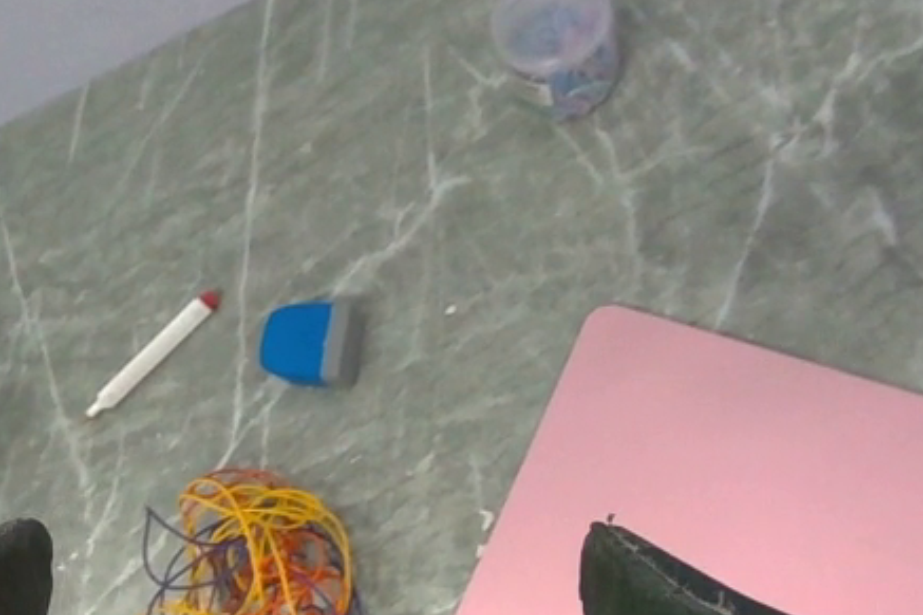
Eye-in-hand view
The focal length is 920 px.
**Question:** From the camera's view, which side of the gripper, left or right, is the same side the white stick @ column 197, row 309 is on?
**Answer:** left

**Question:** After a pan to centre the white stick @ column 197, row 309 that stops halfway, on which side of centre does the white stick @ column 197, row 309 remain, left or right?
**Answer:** left

